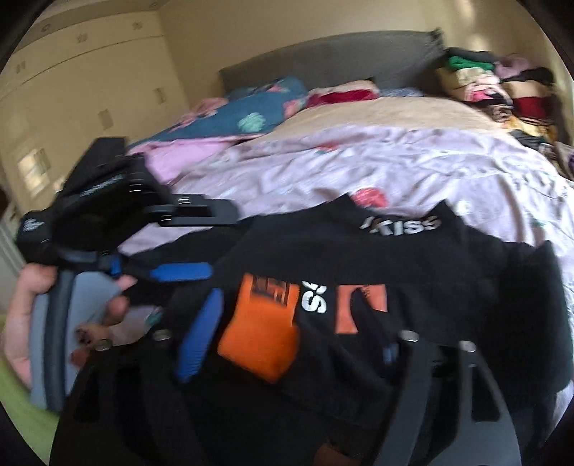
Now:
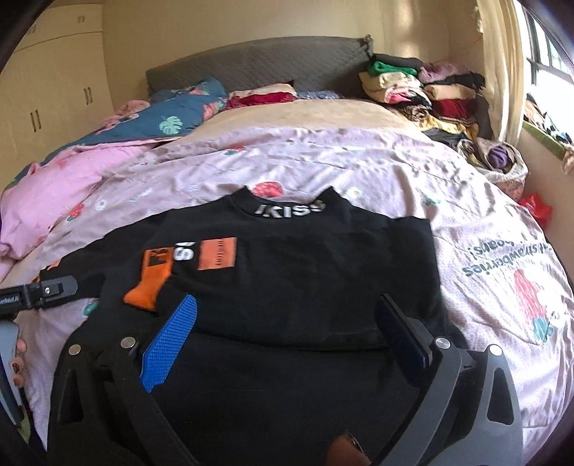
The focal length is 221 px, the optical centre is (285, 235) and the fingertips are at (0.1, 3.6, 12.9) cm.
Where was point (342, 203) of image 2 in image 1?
[456, 221]
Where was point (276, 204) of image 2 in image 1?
[384, 218]
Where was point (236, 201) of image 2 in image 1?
[337, 211]
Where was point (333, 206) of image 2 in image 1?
[448, 224]
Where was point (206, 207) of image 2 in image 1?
[301, 216]
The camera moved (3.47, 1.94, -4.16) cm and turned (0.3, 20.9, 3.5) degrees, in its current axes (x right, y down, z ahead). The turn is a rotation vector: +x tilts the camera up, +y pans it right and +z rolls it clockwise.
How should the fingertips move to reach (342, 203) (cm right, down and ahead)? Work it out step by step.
Same point in image 1: (456, 221)
Lens distortion: too large to triangulate
Depth ≈ 29.0 cm
Right of the camera ≈ 7.7 cm
Down from the camera ≈ -4.3 cm
From the fingertips = (right, down, depth) - fingertips = (7.7, -4.3, 29.0) - (0.1, 3.6, 12.9) = (7.6, -7.9, 16.1) cm
Between the fingers? no
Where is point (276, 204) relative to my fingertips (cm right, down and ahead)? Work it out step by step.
Same point in image 1: (384, 218)
Lens distortion: too large to triangulate
Depth ≈ 30.4 cm
Right of the camera = (x - centre x) · depth / focal length = (276 - 285) · 30.4 / 221 = -1.2 cm
Down from the camera = (y - centre y) · depth / focal length = (204 - 235) · 30.4 / 221 = -4.3 cm
From the fingertips = (right, down, depth) - fingertips = (-1.2, -4.3, 30.4) - (0.1, 3.6, 12.9) = (-1.3, -7.9, 17.5) cm
Between the fingers? no
